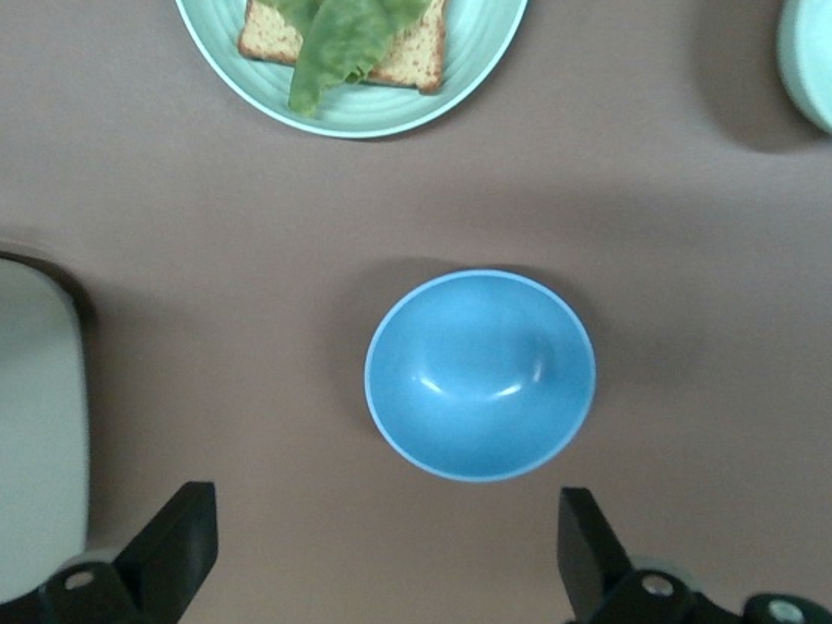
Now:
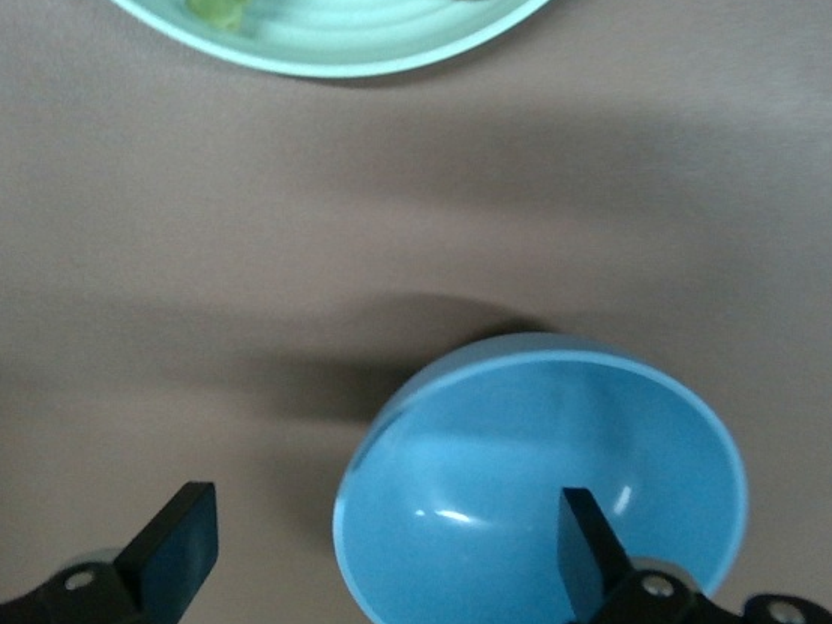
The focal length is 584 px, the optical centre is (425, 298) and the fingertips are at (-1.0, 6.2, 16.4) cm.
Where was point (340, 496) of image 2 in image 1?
[368, 356]
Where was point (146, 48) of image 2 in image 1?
[262, 126]
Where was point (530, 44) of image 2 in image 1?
[467, 114]
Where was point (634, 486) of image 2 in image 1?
[541, 369]
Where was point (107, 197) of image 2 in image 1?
[236, 206]
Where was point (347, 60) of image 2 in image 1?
[367, 129]
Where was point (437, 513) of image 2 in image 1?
[425, 382]
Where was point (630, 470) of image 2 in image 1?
[538, 359]
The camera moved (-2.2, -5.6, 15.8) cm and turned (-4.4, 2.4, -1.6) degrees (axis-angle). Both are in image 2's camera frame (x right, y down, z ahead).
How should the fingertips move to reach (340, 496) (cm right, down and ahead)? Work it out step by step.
In image 1: (368, 356)
Lens distortion: small
Corrected for the turn = (368, 356) rotated by (4.4, -2.4, 1.6) degrees = (343, 309)
Parallax in y = 309 - 496 = -187 px
Pixels from centre = 309 - 298 = 11 px
Depth = (focal length · move down - pixels from centre · move ahead) / parallax = (584 · (-5.6) - 11 · 15.8) / (-187) = (-3270.4 - 173.8) / (-187) = -3444.2 / (-187) = 18.4 cm
Right of the camera = (x - centre x) · depth / focal length = (340 - 425) · 18.4 / 584 = -2.7 cm
Down from the camera = (y - centre y) · depth / focal length = (496 - 298) · 18.4 / 584 = 6.2 cm
From the fingertips = (right, down, depth) - fingertips = (-2.7, 6.2, 18.4) - (-1.0, 6.2, 16.4) = (-1.7, 0.0, 2.0) cm
Between the fingers? no
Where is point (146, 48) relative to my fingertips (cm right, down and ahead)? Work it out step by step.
In image 1: (262, 126)
Lens distortion: small
Corrected for the turn = (262, 126) rotated by (4.4, -2.4, 1.6) degrees = (236, 68)
Parallax in x = 236 - 146 = 90 px
Pixels from centre = 236 - 425 = -189 px
Depth = (focal length · move right - pixels from centre · move ahead) / parallax = (584 · (-2.2) - (-189) · 15.8) / 90 = (-1284.8 - (-2986.2)) / 90 = 1701.4 / 90 = 18.9 cm
Right of the camera = (x - centre x) · depth / focal length = (146 - 425) · 18.9 / 584 = -9.0 cm
Down from the camera = (y - centre y) · depth / focal length = (48 - 298) · 18.9 / 584 = -8.1 cm
From the fingertips = (right, down, depth) - fingertips = (-9.0, -8.1, 18.9) - (-1.0, 6.2, 16.4) = (-8.0, -14.3, 2.5) cm
Between the fingers? no
